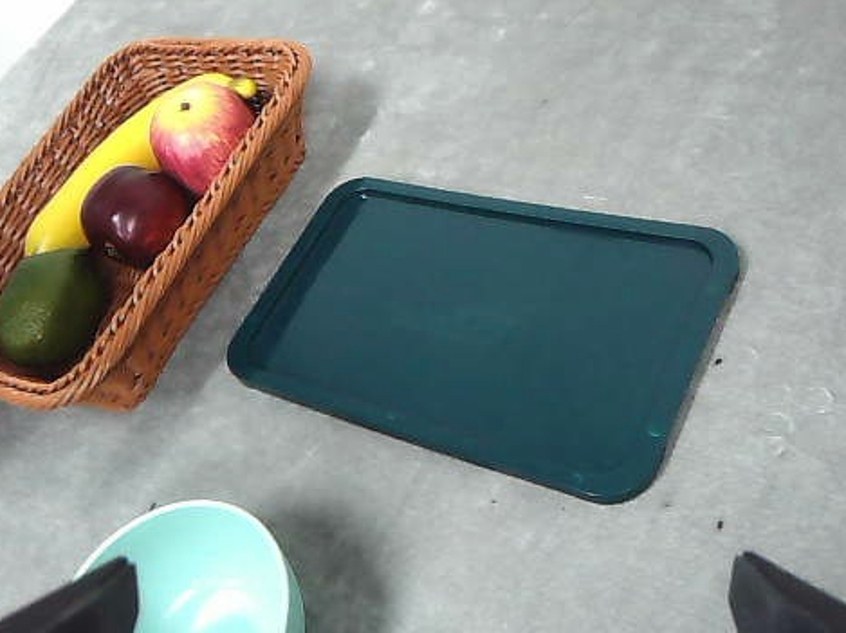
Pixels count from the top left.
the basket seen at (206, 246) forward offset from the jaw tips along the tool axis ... 0.402 metres
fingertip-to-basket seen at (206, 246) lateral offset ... 0.143 metres to the left
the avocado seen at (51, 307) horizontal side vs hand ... left
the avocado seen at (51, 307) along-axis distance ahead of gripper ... 0.370 metres
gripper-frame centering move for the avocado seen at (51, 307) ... 0.230 metres to the left; 0.061 metres down
